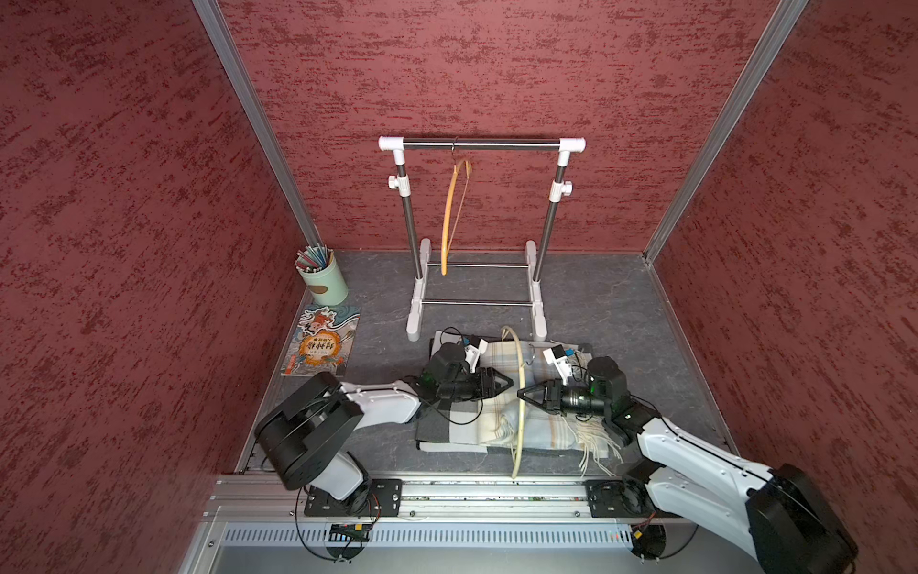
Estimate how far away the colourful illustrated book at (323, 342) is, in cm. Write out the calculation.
Actual size ≈ 16.8 cm
Edges: (296, 335), (350, 349)
Apparent size = √((350 − 296)² + (349 − 335)²) = 56 px
Focal length ≈ 350 px
Depth = focal length × actual size / apparent size = 350 × 16.8 / 56 = 105.0 cm
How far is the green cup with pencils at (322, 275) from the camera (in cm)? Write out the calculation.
Actual size ≈ 19.3 cm
Edges: (308, 246), (337, 304)
Apparent size = √((337 − 308)² + (304 − 246)²) = 65 px
Depth = focal length × actual size / apparent size = 350 × 19.3 / 65 = 103.9 cm
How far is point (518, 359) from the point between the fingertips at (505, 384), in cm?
7.1
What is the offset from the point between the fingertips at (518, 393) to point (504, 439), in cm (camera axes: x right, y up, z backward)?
-3.1, -10.8, -0.7
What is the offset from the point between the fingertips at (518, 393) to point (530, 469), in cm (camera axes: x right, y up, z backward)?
2.9, -17.9, -1.5
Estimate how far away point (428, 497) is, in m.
0.77
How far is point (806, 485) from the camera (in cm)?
43.4
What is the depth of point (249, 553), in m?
1.14
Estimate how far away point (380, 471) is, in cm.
79.5
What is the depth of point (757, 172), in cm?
81.7
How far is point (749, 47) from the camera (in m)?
0.78
